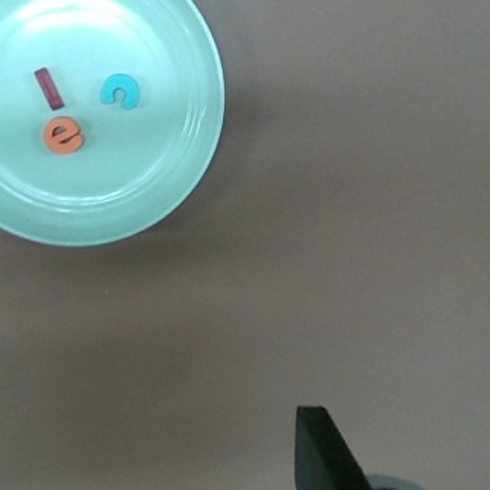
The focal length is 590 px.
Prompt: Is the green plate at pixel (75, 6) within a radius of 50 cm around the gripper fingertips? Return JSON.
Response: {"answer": true}

